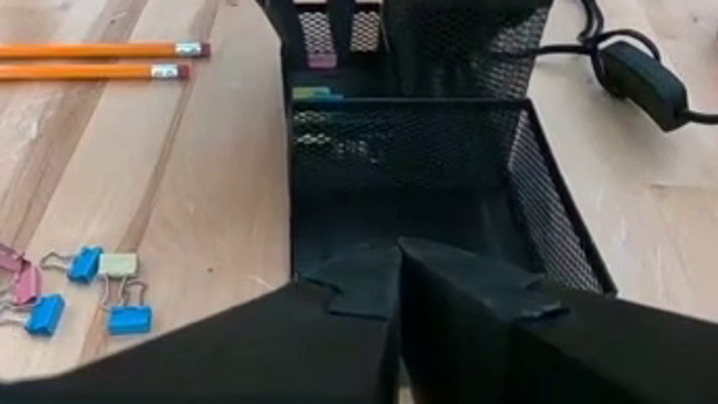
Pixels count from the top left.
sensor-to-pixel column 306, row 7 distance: 13.5in
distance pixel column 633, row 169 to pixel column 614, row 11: 6.2in
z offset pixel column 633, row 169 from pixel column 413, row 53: 2.5in
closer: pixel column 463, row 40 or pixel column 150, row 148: pixel column 463, row 40
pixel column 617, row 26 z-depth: 17.1in
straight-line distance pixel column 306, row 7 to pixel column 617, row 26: 8.4in
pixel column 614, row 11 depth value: 17.6in
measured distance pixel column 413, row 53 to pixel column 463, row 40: 0.9in
